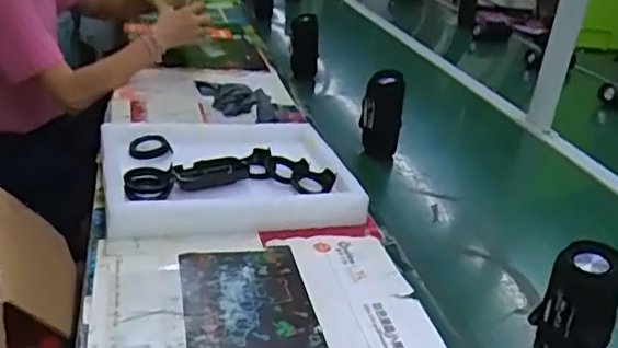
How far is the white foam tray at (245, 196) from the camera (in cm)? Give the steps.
Endpoints: (103, 191), (358, 181)
True span ≈ 38.5 cm
Span in pixels = √((358 − 103)² + (191 − 181)²) = 255 px
Focal length ≈ 640 px
Depth = focal length × true span ÷ span in pixels = 640 × 38.5 ÷ 255 = 96.6 cm
